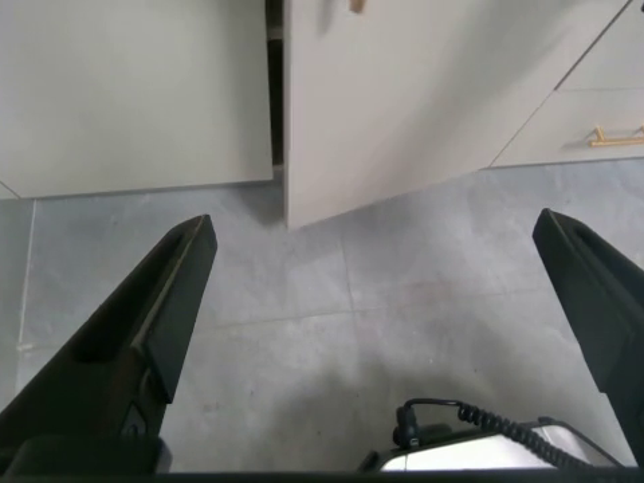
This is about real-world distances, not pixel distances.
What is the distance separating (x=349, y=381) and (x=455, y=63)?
0.51m

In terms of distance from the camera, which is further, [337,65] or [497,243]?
[497,243]

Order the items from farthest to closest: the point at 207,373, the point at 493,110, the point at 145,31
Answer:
the point at 207,373
the point at 493,110
the point at 145,31

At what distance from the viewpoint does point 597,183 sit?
2.918 ft

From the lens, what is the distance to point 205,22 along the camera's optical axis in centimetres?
39.0

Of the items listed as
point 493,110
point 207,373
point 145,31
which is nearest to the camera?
point 145,31

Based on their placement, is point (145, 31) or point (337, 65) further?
point (337, 65)

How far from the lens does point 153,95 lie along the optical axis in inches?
18.47

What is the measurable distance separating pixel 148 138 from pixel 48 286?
1.146 ft

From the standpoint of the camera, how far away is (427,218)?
820 mm

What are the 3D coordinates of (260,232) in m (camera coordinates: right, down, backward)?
(-0.106, -0.016, -0.774)

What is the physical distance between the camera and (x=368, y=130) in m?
0.57

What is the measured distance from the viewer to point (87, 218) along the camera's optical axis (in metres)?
0.75

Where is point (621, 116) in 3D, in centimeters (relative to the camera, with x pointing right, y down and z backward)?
(46.9, -19.7, -65.5)

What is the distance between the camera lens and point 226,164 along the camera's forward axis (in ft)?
2.02

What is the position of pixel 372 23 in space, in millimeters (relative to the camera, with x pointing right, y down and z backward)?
(49, -209, -416)

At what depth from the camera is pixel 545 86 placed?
1.818 feet

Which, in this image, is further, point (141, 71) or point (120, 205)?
point (120, 205)

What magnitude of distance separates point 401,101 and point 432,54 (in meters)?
0.07

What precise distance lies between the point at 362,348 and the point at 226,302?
0.24 metres

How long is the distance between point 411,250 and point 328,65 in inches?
16.83

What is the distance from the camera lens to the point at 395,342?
75.2 centimetres

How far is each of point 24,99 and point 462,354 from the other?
71.4cm
